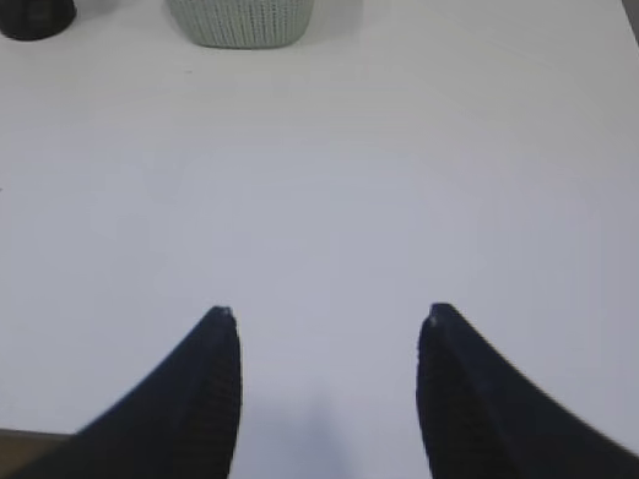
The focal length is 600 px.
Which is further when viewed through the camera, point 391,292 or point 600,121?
point 600,121

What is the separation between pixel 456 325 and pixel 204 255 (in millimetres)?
376

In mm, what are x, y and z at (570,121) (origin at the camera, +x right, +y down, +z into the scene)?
(226, -106, 533)

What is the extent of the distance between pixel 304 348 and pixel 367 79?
0.28m

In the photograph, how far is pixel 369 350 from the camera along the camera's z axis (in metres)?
0.42

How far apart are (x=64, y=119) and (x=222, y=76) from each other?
14.8 cm

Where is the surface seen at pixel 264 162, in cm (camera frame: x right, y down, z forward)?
(-4.8, -6.7, 51.5)

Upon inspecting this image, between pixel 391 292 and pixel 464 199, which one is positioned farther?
pixel 464 199

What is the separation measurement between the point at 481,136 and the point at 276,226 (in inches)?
7.89

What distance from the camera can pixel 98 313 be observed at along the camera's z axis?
17.35 inches

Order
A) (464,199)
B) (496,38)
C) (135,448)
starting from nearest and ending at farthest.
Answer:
(135,448), (464,199), (496,38)

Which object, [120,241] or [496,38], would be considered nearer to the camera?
[120,241]

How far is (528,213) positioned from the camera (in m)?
0.48

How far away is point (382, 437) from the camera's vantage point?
389 millimetres

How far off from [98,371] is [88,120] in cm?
24.4

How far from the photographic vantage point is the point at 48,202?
496 millimetres

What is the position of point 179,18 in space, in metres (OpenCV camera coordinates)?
(-0.135, -0.214, 0.575)

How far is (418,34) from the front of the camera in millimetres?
605

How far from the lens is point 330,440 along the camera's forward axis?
389 mm

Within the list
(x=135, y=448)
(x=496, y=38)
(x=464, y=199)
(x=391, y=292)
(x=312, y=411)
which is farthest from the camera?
(x=496, y=38)

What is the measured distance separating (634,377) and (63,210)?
1.443ft

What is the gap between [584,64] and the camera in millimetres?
574

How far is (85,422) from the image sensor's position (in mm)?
399
